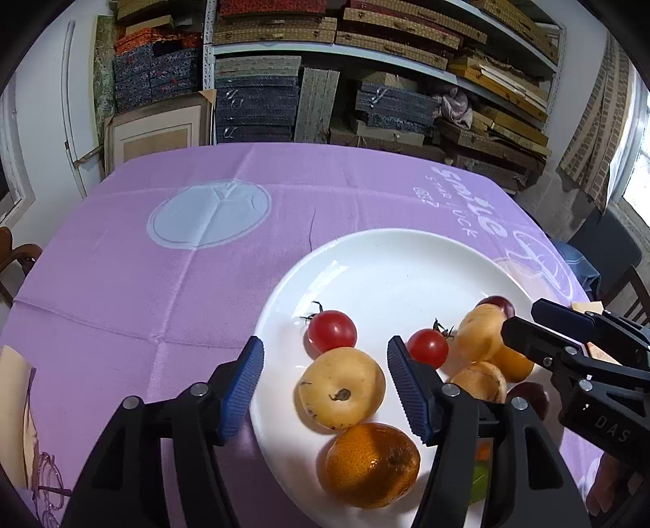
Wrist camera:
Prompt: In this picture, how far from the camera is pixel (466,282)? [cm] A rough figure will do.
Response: 22 centimetres

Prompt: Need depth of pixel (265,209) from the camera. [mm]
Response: 290 millimetres

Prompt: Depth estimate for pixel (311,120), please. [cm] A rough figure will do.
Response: 102 centimetres

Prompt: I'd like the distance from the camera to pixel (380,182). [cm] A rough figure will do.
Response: 38 centimetres

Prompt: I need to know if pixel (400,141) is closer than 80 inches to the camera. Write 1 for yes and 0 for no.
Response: 1

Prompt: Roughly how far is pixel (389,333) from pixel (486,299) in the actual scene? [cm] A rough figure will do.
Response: 9 centimetres

